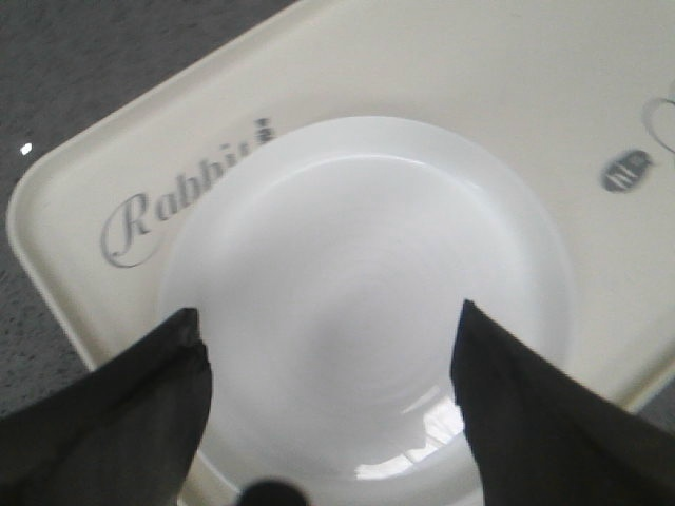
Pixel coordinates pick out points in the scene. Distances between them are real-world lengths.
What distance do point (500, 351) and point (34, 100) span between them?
27.5cm

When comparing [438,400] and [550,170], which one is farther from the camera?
[550,170]

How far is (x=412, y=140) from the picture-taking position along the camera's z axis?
0.861 ft

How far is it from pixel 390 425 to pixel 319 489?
41 mm

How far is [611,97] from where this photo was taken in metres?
0.287

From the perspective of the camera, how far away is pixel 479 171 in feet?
0.855

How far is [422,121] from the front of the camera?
27.7cm

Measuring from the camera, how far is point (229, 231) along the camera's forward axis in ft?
0.827

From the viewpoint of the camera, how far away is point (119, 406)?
74mm

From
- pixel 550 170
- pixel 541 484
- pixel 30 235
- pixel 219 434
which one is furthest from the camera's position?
pixel 550 170

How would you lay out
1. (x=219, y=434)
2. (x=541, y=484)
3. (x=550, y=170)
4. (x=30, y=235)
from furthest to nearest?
(x=550, y=170) > (x=30, y=235) > (x=219, y=434) > (x=541, y=484)

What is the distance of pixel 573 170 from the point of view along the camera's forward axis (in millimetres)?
274

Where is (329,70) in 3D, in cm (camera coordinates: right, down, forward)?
(-0.5, -8.7, 28.3)

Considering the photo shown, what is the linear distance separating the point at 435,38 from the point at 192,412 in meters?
0.253

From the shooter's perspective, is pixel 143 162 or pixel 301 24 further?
pixel 301 24

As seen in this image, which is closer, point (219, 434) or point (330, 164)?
point (219, 434)

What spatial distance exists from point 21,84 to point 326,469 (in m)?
0.248

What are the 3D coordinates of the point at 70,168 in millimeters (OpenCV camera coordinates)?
(-133, -30, 258)

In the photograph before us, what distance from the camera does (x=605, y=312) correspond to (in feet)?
0.833

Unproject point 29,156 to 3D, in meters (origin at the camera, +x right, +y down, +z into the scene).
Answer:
(-0.157, -0.037, 0.265)

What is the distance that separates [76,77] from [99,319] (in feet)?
0.432

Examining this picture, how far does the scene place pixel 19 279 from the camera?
0.248 m
